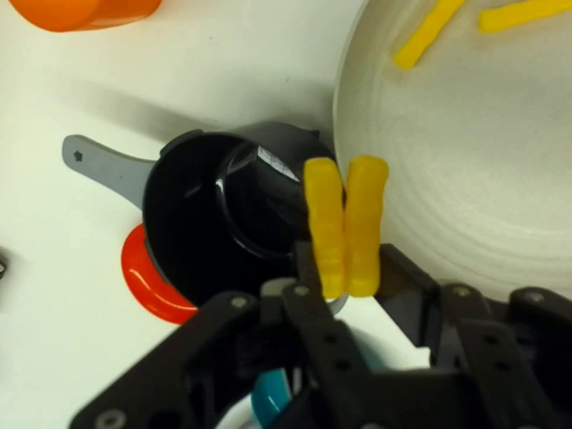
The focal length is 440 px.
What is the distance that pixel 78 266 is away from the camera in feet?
1.264

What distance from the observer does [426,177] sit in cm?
28.2

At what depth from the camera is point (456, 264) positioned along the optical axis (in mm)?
285

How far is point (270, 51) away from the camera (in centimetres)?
28.8

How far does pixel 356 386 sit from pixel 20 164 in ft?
1.254

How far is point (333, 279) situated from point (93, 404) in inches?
3.77

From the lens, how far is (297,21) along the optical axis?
0.914 feet

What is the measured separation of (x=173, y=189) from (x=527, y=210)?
0.718 feet

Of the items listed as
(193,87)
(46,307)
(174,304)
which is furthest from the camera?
(46,307)

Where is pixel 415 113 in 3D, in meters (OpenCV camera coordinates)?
(0.079, -0.062, 0.273)

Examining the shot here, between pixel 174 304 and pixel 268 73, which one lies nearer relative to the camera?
pixel 268 73

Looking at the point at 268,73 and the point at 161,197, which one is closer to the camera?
the point at 161,197

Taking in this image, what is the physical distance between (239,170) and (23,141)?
0.647 ft

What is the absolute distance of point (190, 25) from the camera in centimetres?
29.6

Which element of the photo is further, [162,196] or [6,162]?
[6,162]

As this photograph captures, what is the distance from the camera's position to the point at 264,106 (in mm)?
300

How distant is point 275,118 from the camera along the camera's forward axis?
0.988 ft

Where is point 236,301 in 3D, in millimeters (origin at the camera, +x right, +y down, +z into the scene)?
(-14, 24, 119)

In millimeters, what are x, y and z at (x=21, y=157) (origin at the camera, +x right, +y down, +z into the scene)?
(-227, -49, 364)

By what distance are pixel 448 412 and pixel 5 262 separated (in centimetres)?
44.1

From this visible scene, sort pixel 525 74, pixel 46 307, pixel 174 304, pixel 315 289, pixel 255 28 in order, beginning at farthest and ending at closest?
pixel 46 307, pixel 174 304, pixel 255 28, pixel 525 74, pixel 315 289

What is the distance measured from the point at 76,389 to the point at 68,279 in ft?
0.421

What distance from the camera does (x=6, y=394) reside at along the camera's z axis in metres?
0.470
